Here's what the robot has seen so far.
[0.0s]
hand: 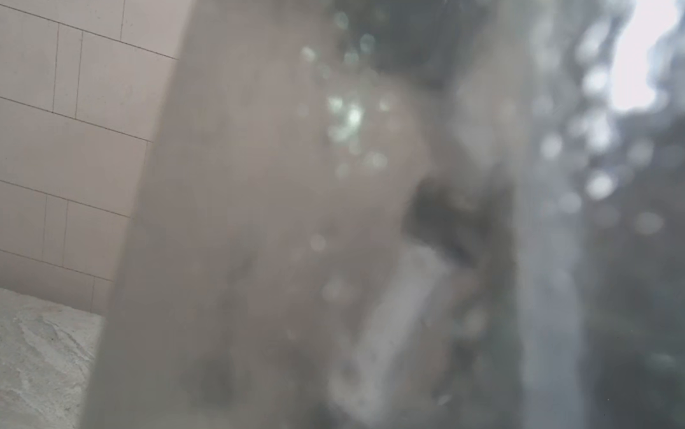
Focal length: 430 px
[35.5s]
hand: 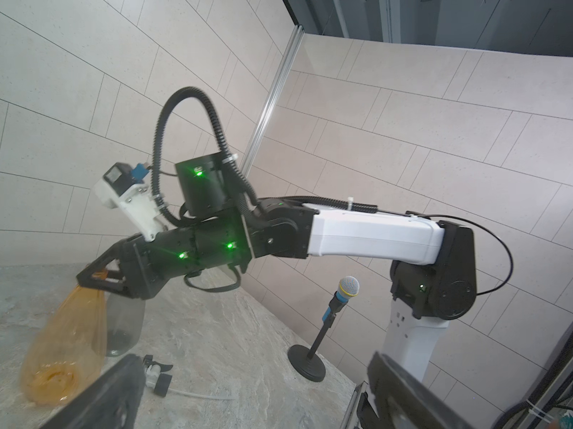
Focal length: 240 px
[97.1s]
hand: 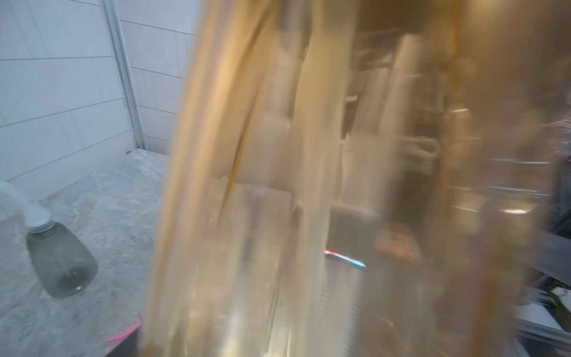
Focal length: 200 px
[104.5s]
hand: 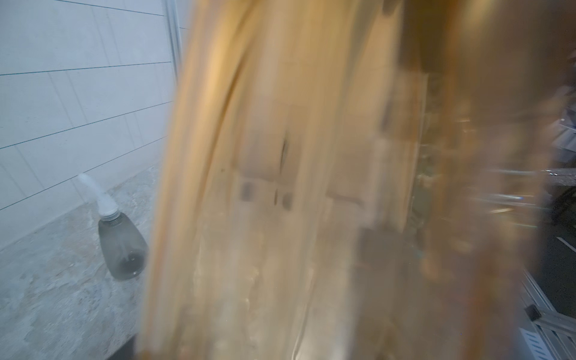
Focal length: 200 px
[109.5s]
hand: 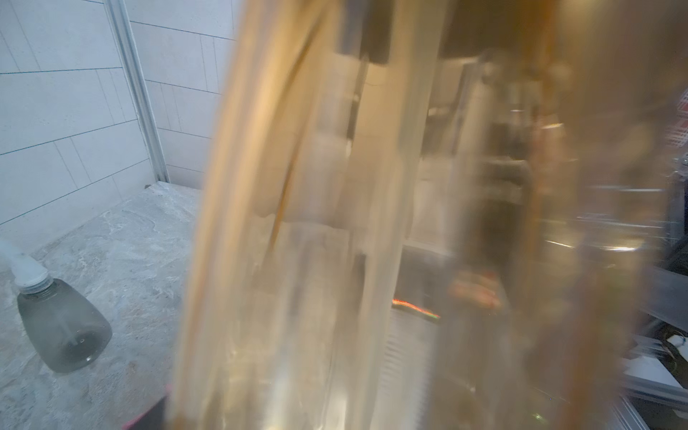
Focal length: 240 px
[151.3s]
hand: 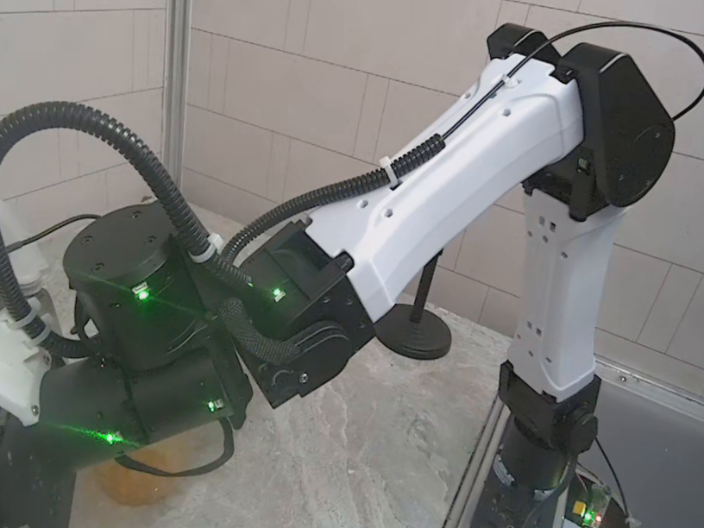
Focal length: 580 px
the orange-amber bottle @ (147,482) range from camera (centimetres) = 53
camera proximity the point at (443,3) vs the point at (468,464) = point at (468,464)
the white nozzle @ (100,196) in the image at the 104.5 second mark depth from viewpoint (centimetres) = 38
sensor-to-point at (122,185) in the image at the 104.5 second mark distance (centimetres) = 65
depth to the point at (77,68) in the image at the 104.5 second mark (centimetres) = 51
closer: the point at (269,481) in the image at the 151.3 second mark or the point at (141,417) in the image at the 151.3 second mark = point at (141,417) in the image at the 151.3 second mark
